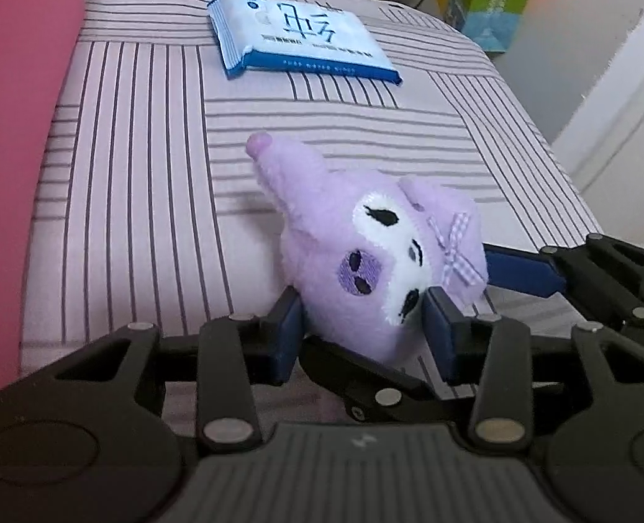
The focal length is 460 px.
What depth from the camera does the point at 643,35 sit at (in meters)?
0.46

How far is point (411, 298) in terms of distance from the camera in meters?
0.15

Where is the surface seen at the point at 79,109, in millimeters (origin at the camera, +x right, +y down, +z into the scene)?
(-134, -77, 219)

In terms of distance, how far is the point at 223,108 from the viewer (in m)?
0.24

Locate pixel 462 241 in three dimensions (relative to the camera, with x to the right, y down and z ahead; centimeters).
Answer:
(5.6, -0.7, 17.9)

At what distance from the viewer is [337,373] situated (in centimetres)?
14.2

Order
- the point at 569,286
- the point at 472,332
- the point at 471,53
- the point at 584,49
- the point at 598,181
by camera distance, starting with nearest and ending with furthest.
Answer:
the point at 472,332, the point at 569,286, the point at 471,53, the point at 584,49, the point at 598,181

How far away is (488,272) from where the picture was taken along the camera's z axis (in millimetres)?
196

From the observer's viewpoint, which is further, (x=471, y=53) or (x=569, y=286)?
(x=471, y=53)

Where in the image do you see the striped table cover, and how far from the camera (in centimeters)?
(139, 154), 21.6 centimeters

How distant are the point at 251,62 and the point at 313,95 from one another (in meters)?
0.04

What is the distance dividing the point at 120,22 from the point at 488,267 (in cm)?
28.0

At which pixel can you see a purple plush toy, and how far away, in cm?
(369, 253), 15.1 cm

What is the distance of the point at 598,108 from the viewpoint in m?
0.57

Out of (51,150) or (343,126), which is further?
(343,126)

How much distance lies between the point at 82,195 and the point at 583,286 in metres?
0.22

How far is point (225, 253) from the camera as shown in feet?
0.66

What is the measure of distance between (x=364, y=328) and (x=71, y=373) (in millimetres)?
93

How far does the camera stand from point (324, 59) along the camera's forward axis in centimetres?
26.7
